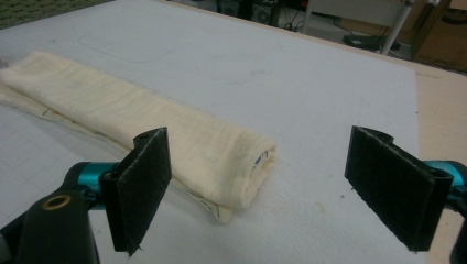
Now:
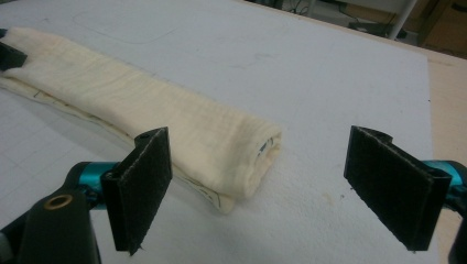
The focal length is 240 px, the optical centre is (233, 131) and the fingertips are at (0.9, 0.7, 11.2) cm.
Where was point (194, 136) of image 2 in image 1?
[194, 151]
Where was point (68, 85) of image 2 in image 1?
[78, 104]
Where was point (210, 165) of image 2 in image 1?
[210, 178]
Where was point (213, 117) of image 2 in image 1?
[211, 132]
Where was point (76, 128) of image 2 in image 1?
[83, 143]
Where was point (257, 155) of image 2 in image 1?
[252, 168]
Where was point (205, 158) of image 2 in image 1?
[205, 172]
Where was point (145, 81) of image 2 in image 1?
[148, 99]
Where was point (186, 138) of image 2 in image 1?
[187, 153]
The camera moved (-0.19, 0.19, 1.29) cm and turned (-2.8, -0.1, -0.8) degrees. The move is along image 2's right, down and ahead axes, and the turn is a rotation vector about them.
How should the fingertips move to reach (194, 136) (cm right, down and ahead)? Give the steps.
Match in image 1: (194, 151)
Lens distortion: small
With the camera's turn undone = (194, 151) rotated by (2.8, 0.1, 0.8) degrees = (194, 139)
Shift in y = 139 - 136 = 3 px, too small to triangulate
Depth: about 18.1 cm
Right of the camera = (x - centre x) * depth / focal length = (194 - 233) * 18.1 / 240 = -2.9 cm
Down from the camera = (y - centre y) * depth / focal length = (136 - 131) * 18.1 / 240 = 0.4 cm
From the fingertips = (right, down, depth) - fingertips = (-2.9, 0.4, 18.1) - (0.9, 0.7, 11.2) = (-3.8, -0.3, 6.9) cm
Between the fingers? no
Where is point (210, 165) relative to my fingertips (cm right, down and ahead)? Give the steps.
Match in image 1: (210, 178)
Lens distortion: small
With the camera's turn undone = (210, 178) rotated by (2.8, 0.1, 0.8) degrees = (210, 166)
Shift in y = 166 - 165 = 1 px, too small to triangulate
Depth: about 16.5 cm
Right of the camera = (x - centre x) * depth / focal length = (210 - 233) * 16.5 / 240 = -1.6 cm
Down from the camera = (y - centre y) * depth / focal length = (165 - 131) * 16.5 / 240 = 2.3 cm
From the fingertips = (right, down, depth) - fingertips = (-1.6, 2.3, 16.5) - (0.9, 0.7, 11.2) = (-2.5, 1.6, 5.3) cm
Between the fingers? no
